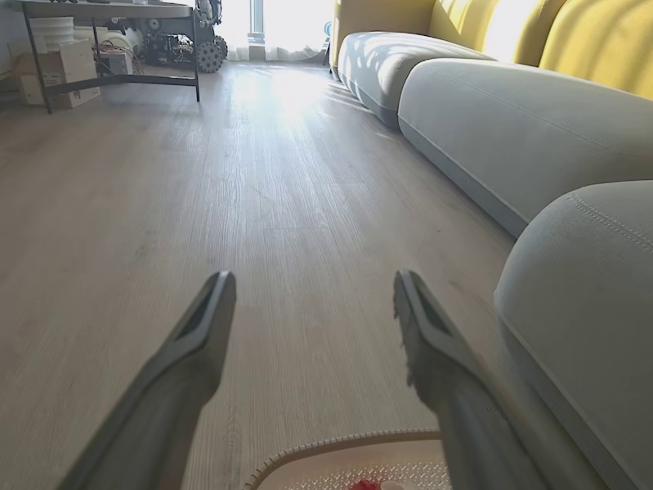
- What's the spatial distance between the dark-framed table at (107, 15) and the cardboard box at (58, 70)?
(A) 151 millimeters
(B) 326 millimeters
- B
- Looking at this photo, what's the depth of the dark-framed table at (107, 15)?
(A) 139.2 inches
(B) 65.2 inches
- B
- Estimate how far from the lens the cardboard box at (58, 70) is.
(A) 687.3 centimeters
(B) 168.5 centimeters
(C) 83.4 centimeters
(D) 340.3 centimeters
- B
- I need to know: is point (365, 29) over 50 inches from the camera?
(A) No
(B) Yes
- B
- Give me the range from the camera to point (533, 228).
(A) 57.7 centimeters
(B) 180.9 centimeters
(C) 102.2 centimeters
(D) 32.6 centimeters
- A
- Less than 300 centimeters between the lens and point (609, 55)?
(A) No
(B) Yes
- B
